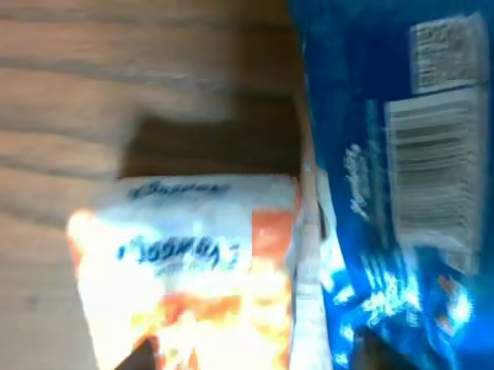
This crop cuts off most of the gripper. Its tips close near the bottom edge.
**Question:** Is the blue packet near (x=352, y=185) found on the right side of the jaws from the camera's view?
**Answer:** Yes.

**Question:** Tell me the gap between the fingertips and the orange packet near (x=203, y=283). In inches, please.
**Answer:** About 0.9 inches.

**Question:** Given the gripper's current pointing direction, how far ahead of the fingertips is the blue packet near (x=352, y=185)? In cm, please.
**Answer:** About 2.2 centimeters.

